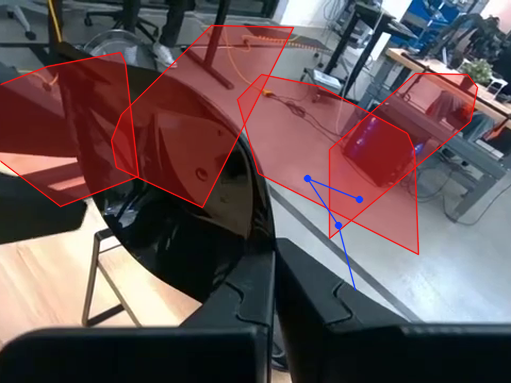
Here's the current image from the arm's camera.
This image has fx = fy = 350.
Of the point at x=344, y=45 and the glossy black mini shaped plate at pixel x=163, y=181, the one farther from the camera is the point at x=344, y=45.
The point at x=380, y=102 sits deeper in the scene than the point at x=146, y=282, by two hundred forty-two centimetres.
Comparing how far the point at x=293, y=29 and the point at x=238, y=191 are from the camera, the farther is the point at x=293, y=29.
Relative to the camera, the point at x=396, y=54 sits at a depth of two hundred sixty-seven centimetres.
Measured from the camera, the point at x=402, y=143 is two hundred sixty centimetres away.
